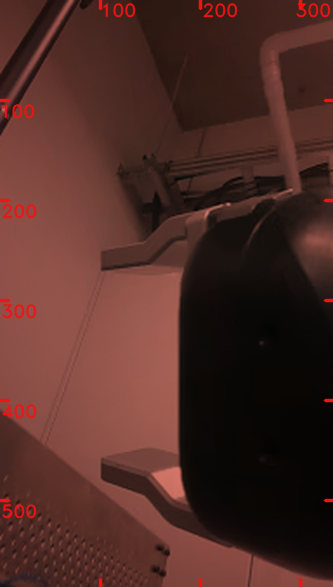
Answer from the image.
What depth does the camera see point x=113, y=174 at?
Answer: 2.10 m
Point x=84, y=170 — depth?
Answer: 1.90 m
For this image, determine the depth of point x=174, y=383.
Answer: 1.55 m
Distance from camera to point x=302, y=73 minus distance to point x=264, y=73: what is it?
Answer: 0.81 m
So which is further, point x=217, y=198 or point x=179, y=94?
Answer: point x=179, y=94
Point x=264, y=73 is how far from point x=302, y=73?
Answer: 0.93 m
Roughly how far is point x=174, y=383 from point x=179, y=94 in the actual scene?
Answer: 1.70 m
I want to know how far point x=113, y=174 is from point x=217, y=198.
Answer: 0.42 m
